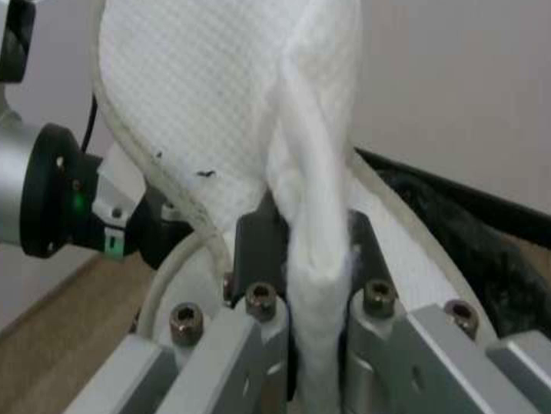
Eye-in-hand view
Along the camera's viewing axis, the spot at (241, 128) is 12.1 centimetres out.
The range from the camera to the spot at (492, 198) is 73.4 centimetres.
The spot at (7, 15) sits 21.1 centimetres from the camera.
